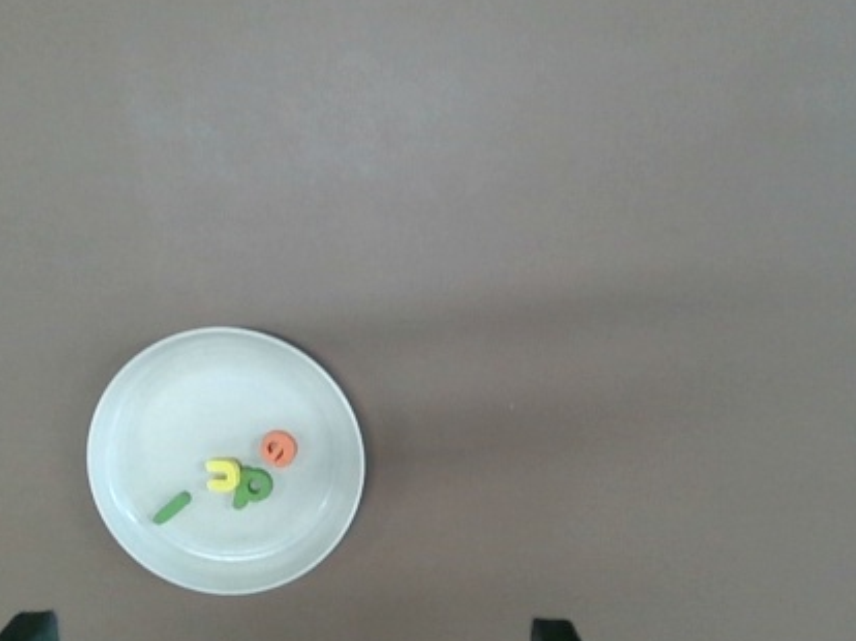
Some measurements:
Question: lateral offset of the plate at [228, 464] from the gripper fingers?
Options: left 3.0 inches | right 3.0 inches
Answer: left 3.0 inches

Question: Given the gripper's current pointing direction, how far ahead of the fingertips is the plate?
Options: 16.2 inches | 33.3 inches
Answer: 16.2 inches

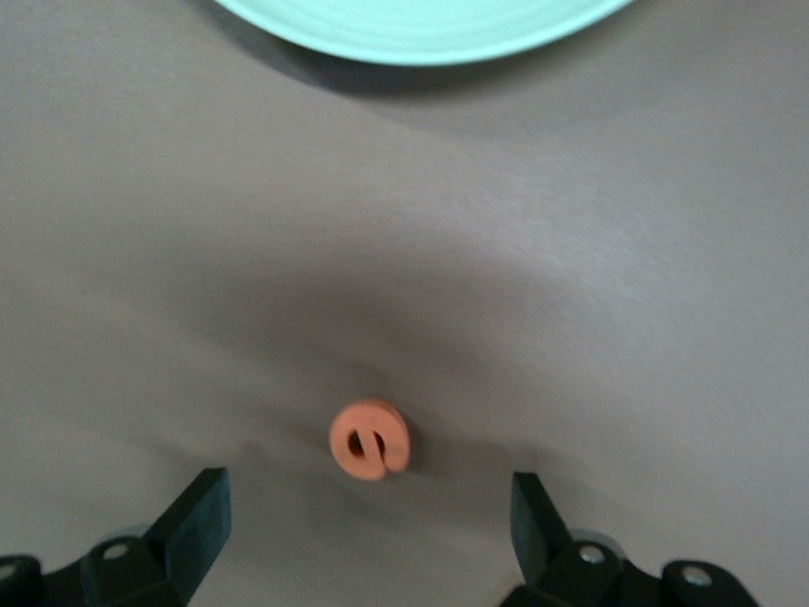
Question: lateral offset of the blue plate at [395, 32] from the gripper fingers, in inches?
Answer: right 0.3 inches

